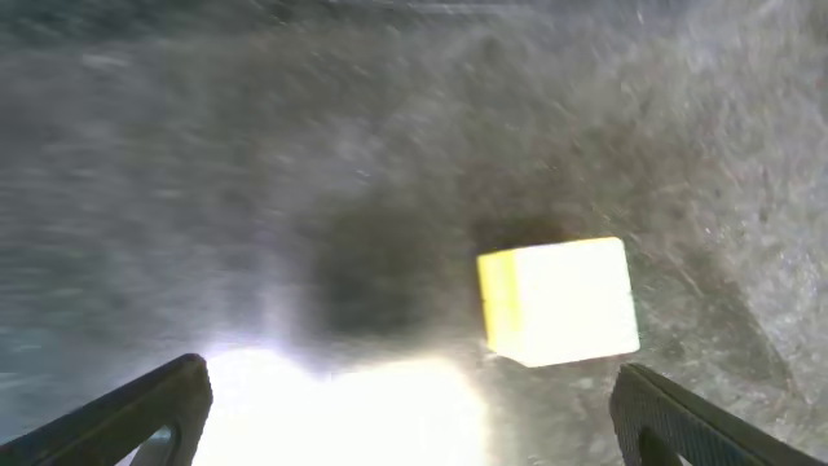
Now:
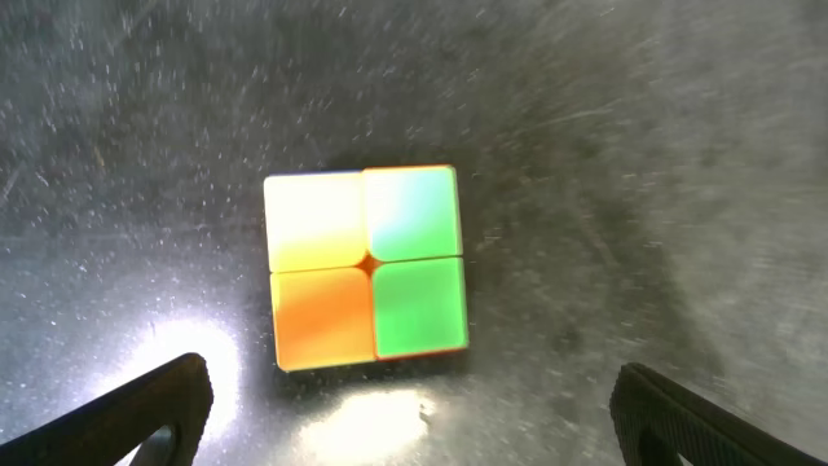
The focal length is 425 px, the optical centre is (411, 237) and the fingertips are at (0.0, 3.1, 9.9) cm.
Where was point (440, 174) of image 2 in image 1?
[614, 243]
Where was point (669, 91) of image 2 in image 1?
[731, 167]
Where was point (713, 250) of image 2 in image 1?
[773, 283]
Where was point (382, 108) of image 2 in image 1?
[537, 190]
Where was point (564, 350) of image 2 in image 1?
[672, 358]
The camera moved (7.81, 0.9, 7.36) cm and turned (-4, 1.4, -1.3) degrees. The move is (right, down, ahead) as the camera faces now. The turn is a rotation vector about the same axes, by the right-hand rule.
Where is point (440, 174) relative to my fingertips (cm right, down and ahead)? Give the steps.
Same point in image 1: (614, 243)
Lens distortion: small
Without the rotation = (614, 243) rotated by (4, -1.4, 1.3) degrees = (602, 218)
Shift in x = 602 - 440 = 162 px
Pixels from centre = 602 - 411 = 191 px
Depth = (focal length * move right - pixels from centre * move ahead) / shift = (425 * 7.81 - 191 * 7.36) / 162 = (3319.25 - 1405.76) / 162 = 1913.49 / 162 = 11.8 cm
Right of the camera = (x - centre x) * depth / focal length = (440 - 411) * 11.8 / 425 = 0.8 cm
Down from the camera = (y - centre y) * depth / focal length = (174 - 237) * 11.8 / 425 = -1.7 cm
Offset = (right, down, depth) - fingertips = (0.8, -1.7, 11.8) - (0.0, 3.1, 9.9) = (0.8, -4.8, 1.9) cm
Between the fingers? no
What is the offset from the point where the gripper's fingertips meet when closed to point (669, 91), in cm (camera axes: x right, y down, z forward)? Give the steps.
Same point in image 1: (731, 167)
Lens distortion: small
Without the rotation = (731, 167) rotated by (4, -1.4, 1.3) degrees = (721, 145)
Shift in y = 145 - 91 = 54 px
Pixels from centre = 145 - 237 = -92 px
Depth = (focal length * move down - pixels from centre * move ahead) / shift = (425 * 0.9 - (-92) * 7.36) / 54 = (382.5 - (-677.12)) / 54 = 1059.62 / 54 = 19.6 cm
Right of the camera = (x - centre x) * depth / focal length = (669 - 411) * 19.6 / 425 = 11.9 cm
Down from the camera = (y - centre y) * depth / focal length = (91 - 237) * 19.6 / 425 = -6.7 cm
Offset = (right, down, depth) - fingertips = (11.9, -6.7, 19.6) - (0.0, 3.1, 9.9) = (11.9, -9.8, 9.7) cm
Between the fingers? no
